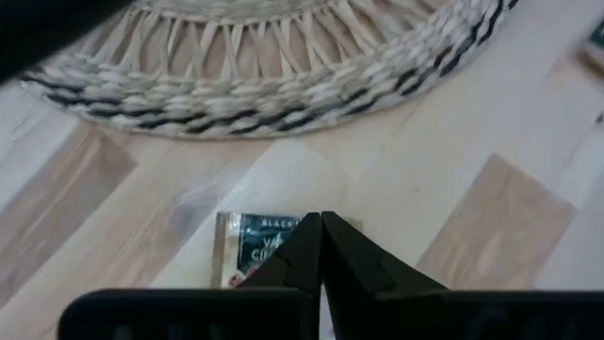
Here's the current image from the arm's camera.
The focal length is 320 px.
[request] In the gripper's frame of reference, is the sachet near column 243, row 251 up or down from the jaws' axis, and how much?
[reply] down: 2.7 centimetres
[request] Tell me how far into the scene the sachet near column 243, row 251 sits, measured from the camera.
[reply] 14.5 centimetres
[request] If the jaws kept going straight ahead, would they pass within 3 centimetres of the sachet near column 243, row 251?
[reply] no
